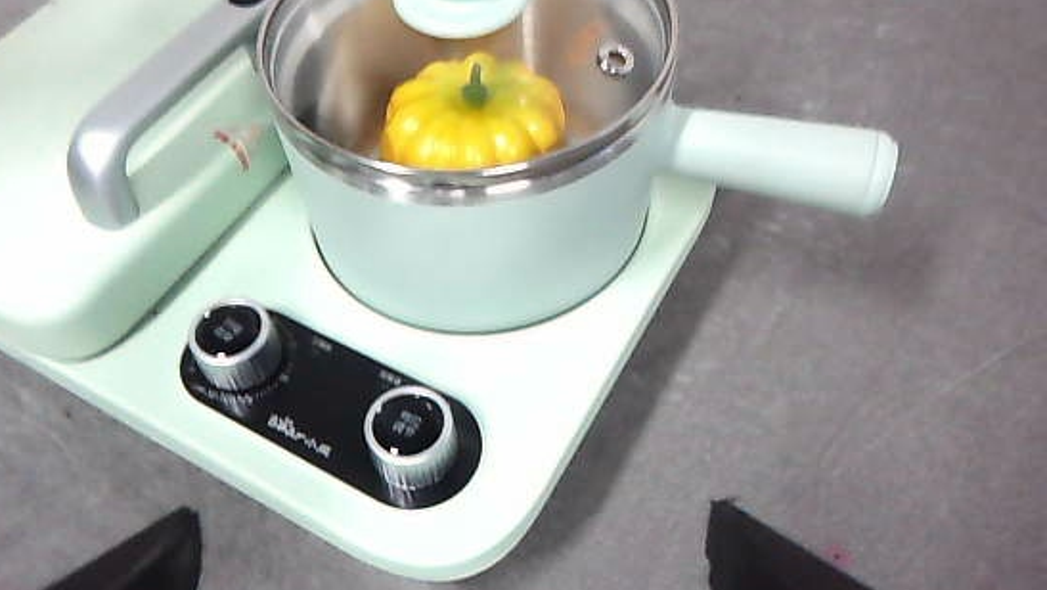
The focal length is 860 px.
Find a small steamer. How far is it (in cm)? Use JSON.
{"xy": [483, 236], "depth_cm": 30.5}
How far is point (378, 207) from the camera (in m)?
0.303
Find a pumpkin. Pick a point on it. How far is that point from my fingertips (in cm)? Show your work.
Where the fingertips would meet: pixel (456, 534), depth: about 12.3 cm
Pumpkin: pixel (473, 112), depth: about 35.5 cm
Ahead = object depth - fingertip depth = 35.5 - 12.3 = 23.2 cm
Right of the fingertips: about 0.9 cm
Down from the fingertips: about -11.8 cm
Straight-line distance = sqrt(ahead^2 + right^2 + down^2) = sqrt(23.2^2 + 0.9^2 + (-11.8)^2) = 26.0 cm
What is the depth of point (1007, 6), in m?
0.528
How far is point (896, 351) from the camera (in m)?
0.398
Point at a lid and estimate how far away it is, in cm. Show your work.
Location: (464, 14)
Edges: (261, 48), (672, 48)
Apparent size = 672 - 261 = 411 px
Physical size: about 15.5 cm
Depth = focal length * physical size / apparent size = 860 * 15.5 / 411 = 32.4 cm
